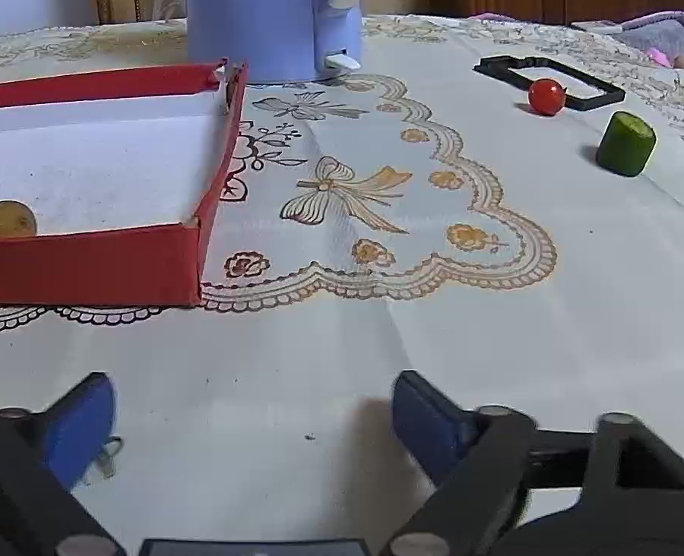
- Estimate the true distance between the point at (x=579, y=326) and the point at (x=324, y=7).
[1] 30.1 cm [2] 75.8 cm [3] 47.8 cm
- 1
- Determine whether the point at (x=661, y=17) is located at a distance greater than 60 cm from the camera.
[1] Yes [2] No
- 1
- The point at (x=208, y=151): less than 20 cm from camera?
[1] Yes [2] No
- 2
- Of the point at (x=378, y=541) and the point at (x=581, y=11), which one is farther from the camera?
[1] the point at (x=378, y=541) [2] the point at (x=581, y=11)
- 2
- Depth to the point at (x=381, y=249), please.
[1] 16.0 cm [2] 36.1 cm [3] 24.0 cm
- 3
- Can you tell how far the point at (x=324, y=7) is from the camera?
[1] 18.8 cm [2] 38.7 cm [3] 9.1 cm
- 2
